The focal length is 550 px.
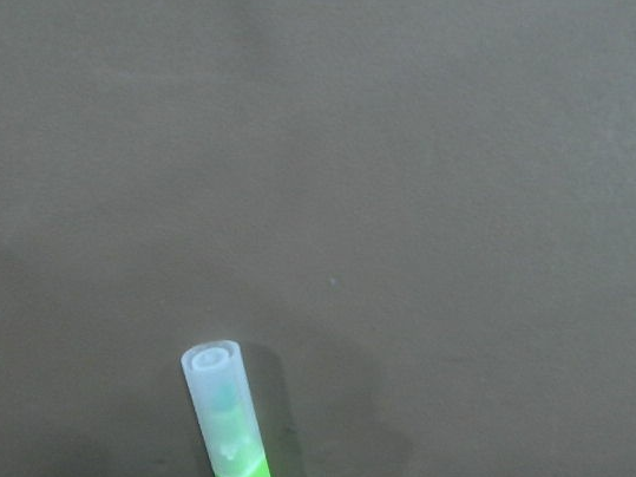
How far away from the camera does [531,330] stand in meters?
0.154

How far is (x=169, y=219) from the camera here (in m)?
0.138

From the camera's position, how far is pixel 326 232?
0.464 ft

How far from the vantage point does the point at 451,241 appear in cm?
14.4

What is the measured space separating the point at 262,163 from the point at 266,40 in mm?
28

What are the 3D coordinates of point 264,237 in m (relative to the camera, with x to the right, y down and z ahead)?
(-0.014, 0.000, 0.141)

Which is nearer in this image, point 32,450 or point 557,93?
point 557,93

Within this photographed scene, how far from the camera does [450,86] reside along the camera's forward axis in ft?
0.433

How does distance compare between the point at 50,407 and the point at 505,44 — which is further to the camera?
the point at 50,407

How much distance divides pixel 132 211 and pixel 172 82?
0.033 metres

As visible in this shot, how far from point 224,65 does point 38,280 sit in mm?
74

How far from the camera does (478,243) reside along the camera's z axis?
145 millimetres

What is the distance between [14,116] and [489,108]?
11.2 centimetres

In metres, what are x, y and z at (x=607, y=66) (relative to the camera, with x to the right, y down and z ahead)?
(0.068, -0.041, 0.132)

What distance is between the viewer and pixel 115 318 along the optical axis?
0.479ft

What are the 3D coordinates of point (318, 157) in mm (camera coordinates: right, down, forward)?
(0, -20, 135)

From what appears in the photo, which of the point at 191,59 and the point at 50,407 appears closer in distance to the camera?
the point at 191,59

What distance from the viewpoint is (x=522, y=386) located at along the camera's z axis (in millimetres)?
160

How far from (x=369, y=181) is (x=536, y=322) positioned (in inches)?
2.48

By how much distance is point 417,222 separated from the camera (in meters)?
0.142

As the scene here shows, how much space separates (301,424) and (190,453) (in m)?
0.035
